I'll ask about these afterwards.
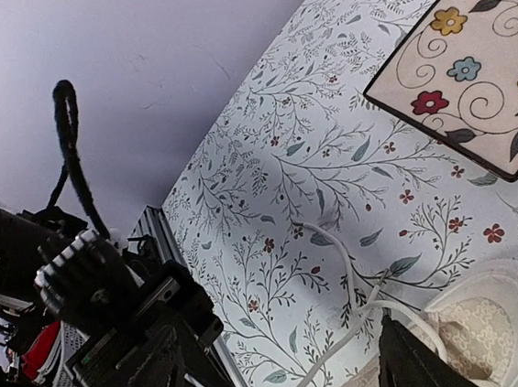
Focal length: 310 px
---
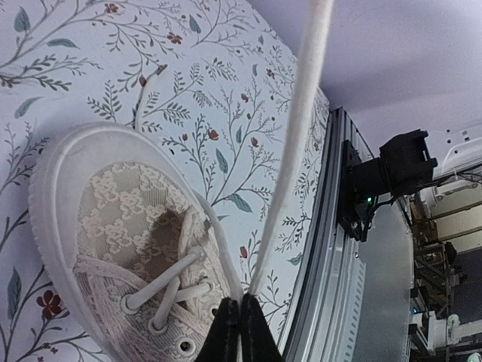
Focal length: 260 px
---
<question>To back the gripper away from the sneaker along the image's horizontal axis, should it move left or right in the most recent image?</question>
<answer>right</answer>
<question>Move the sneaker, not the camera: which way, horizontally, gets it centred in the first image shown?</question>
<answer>left</answer>
